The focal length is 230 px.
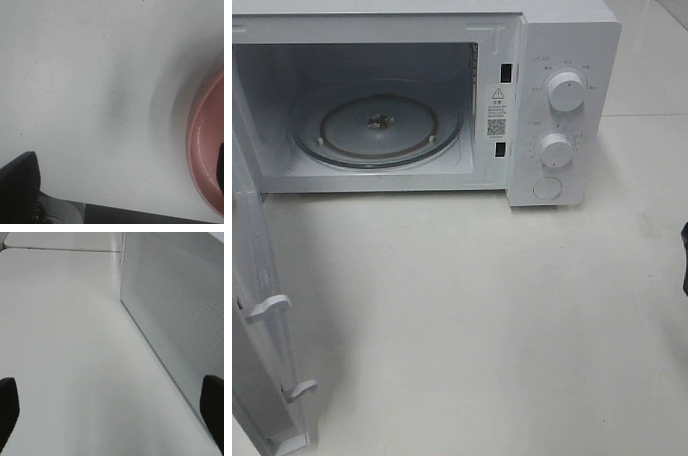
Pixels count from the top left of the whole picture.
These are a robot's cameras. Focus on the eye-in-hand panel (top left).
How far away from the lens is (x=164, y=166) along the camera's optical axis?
26.4cm

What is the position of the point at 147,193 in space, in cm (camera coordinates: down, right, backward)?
(9.3, 4.0, -26.9)

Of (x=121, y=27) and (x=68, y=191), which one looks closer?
(x=121, y=27)

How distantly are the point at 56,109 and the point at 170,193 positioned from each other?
159 millimetres

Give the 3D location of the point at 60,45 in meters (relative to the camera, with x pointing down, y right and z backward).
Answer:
(-0.067, -0.052, -0.234)

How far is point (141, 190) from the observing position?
269 millimetres

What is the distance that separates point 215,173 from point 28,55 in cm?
20.0

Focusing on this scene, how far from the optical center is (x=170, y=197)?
27.1 cm

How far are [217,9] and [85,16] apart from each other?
134 millimetres

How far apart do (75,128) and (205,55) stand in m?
0.16

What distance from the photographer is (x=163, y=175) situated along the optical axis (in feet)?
0.87

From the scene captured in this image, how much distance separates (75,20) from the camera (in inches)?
9.03

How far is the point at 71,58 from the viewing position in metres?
0.24

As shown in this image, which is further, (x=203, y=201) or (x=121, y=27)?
(x=203, y=201)

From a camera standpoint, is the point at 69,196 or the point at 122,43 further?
the point at 69,196

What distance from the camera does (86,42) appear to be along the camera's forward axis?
0.767 ft

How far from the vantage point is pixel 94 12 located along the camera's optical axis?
228 millimetres

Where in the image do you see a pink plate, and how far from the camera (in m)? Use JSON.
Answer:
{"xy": [207, 140], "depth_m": 0.254}
